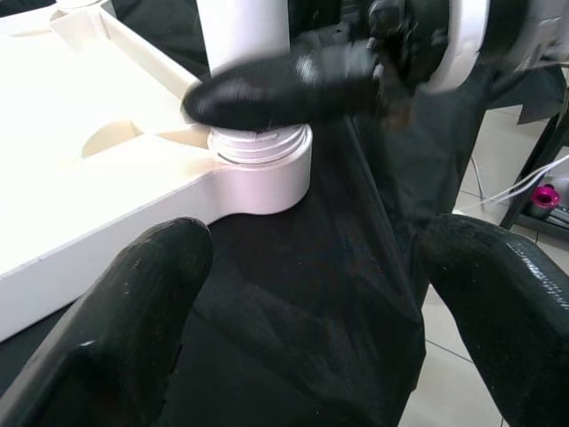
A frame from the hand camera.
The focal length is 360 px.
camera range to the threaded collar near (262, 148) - 0.17 m
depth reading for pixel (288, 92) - 0.12 m
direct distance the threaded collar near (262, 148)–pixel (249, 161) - 0.01 m
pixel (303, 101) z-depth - 0.12 m
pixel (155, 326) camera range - 0.06 m
